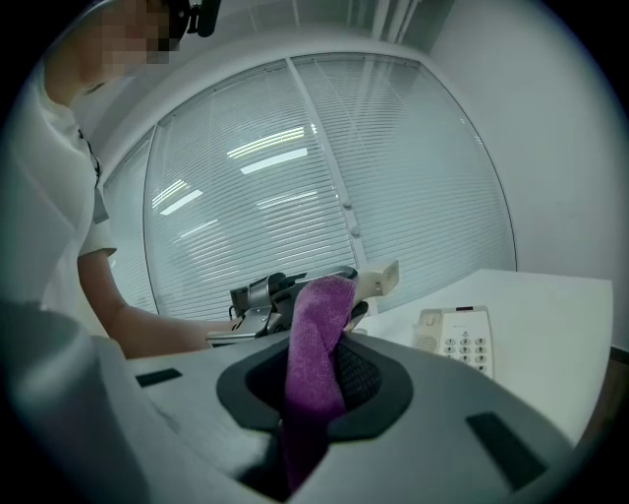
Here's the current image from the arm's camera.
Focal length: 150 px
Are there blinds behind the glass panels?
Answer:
Yes, horizontal slatted blinds cover the glass panels.
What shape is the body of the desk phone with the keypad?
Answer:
It is roughly rectangular.
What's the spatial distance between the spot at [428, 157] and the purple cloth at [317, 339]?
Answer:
90.8 cm.
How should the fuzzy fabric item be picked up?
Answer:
Pinch a fold of it gently and lift it slowly, so that it doesn't snag on the things around it.
